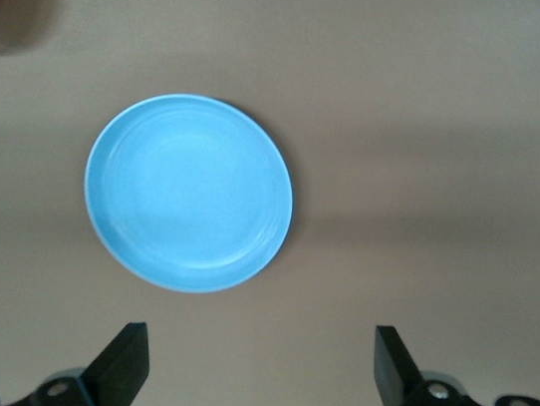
Q1. Work out how far the spot at (x=318, y=329) is from the camera's viewpoint. [cm] Reply in plain English.
A1. By my estimate, the spot at (x=318, y=329) is 43.6 cm from the camera.

Q2. The spot at (x=137, y=62) is how far from the camera (cm)? Reply in plain English.
A2. The scene depth at the spot at (x=137, y=62) is 35.7 cm.

Q3. What distance is there between the spot at (x=382, y=0) and the blue plate near (x=189, y=193) (cm)? Reply in plain English.
A3. Between the spot at (x=382, y=0) and the blue plate near (x=189, y=193), the distance is 25.1 cm.

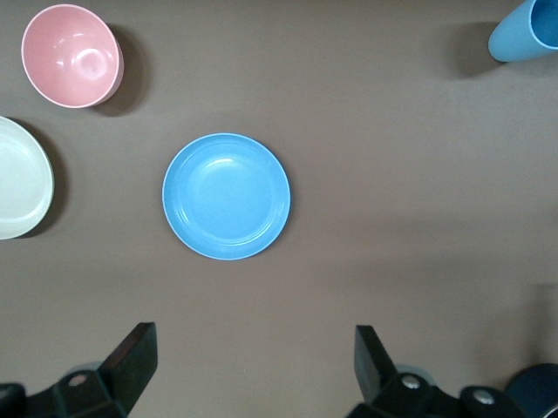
Q4. Work out how far the blue plate near (x=227, y=196) is from the camera's viewpoint. [cm] Reply in plain English.
A4. By my estimate, the blue plate near (x=227, y=196) is 53.8 cm from the camera.

Q5. The spot at (x=237, y=108) is how far from the camera (cm)? Reply in plain English.
A5. The scene depth at the spot at (x=237, y=108) is 52.2 cm.

Q6. What distance is there between the blue plate near (x=227, y=196) and the spot at (x=139, y=264) (cm)? Reply in plain English.
A6. Between the blue plate near (x=227, y=196) and the spot at (x=139, y=264), the distance is 19.1 cm.

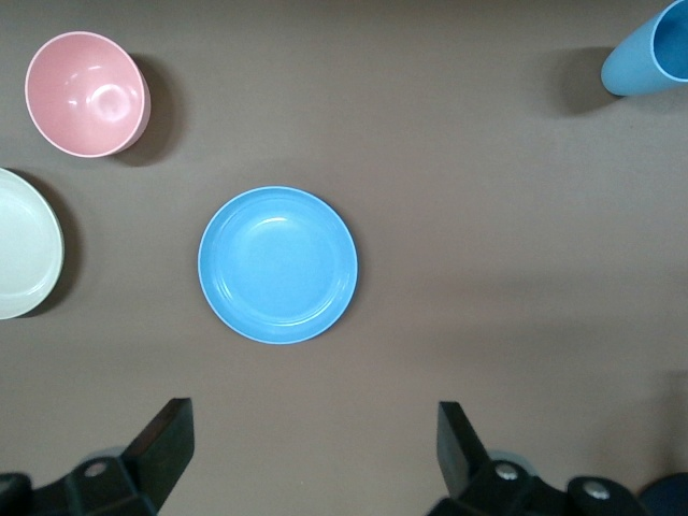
Q7. Work out how far the beige plate near (x=24, y=244) is from the camera's viewpoint. [cm] Reply in plain English.
A7. By my estimate, the beige plate near (x=24, y=244) is 53.0 cm from the camera.

Q8. The light blue plate near (x=277, y=264) is how far from the camera (cm)? Reply in plain English.
A8. The scene depth at the light blue plate near (x=277, y=264) is 53.2 cm.

Q9. What distance is there between the beige plate near (x=24, y=244) and the light blue plate near (x=277, y=264) (cm)? Reply in plain English.
A9. Between the beige plate near (x=24, y=244) and the light blue plate near (x=277, y=264), the distance is 32.9 cm.

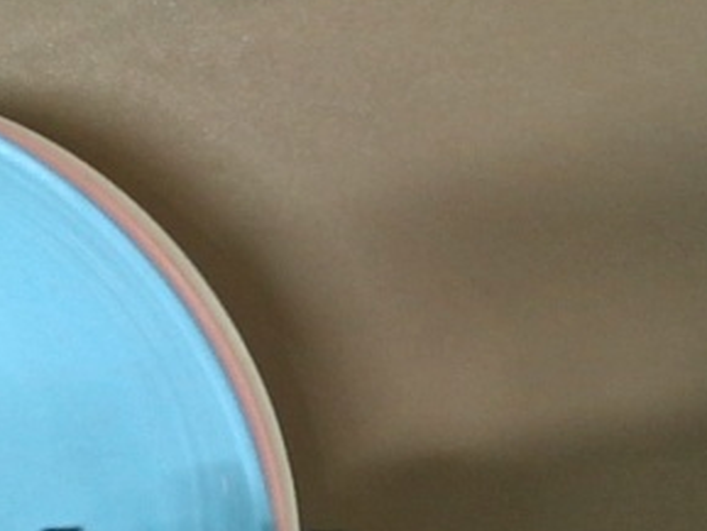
Q10. Work out how far the spot at (x=634, y=74) is from the camera's viewpoint. [cm] Reply in plain English.
A10. By my estimate, the spot at (x=634, y=74) is 20.0 cm from the camera.

Q11. The spot at (x=627, y=407) is how far from the camera (cm)? Reply in plain English.
A11. The scene depth at the spot at (x=627, y=407) is 20.9 cm.

Q12. What distance is there between the spot at (x=179, y=174) and the spot at (x=170, y=451) (cm)? Reply in plain English.
A12. Between the spot at (x=179, y=174) and the spot at (x=170, y=451), the distance is 6.1 cm.

